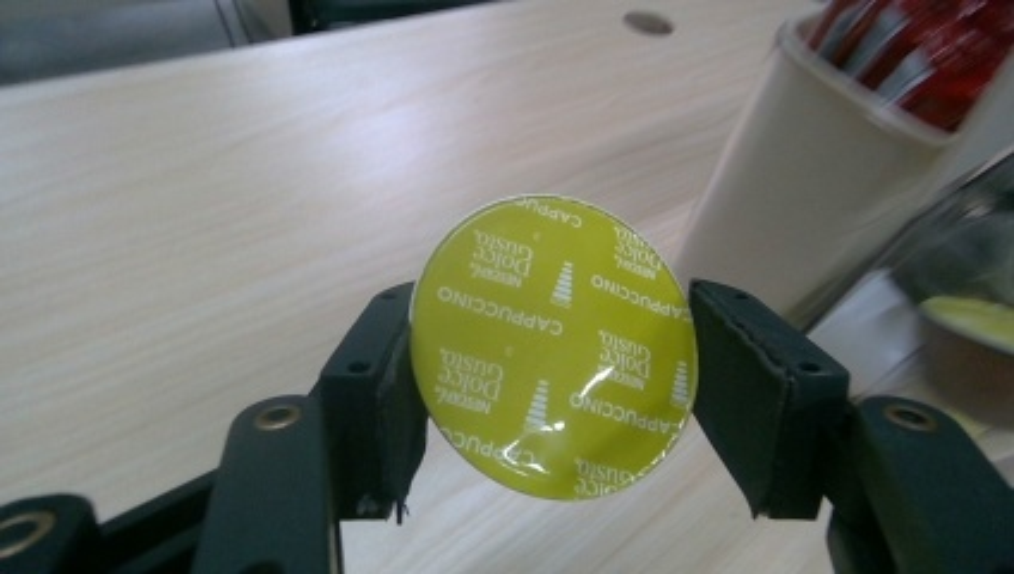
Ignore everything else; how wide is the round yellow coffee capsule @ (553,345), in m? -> 0.047 metres
